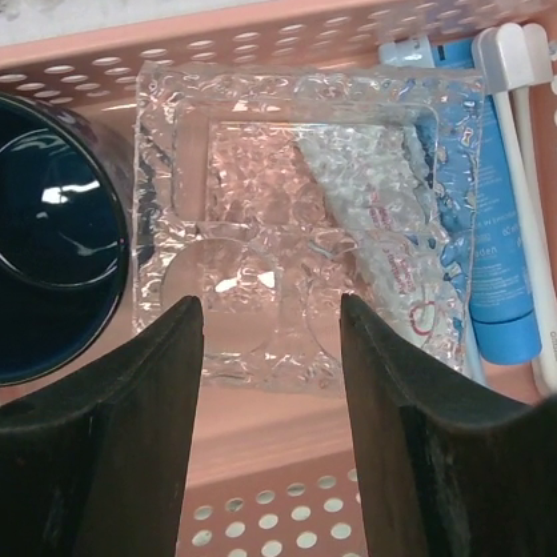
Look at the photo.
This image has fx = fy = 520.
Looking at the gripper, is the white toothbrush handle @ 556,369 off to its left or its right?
right

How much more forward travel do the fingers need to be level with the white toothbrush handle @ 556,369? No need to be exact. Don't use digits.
four centimetres

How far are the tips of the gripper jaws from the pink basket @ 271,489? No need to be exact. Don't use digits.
fourteen centimetres

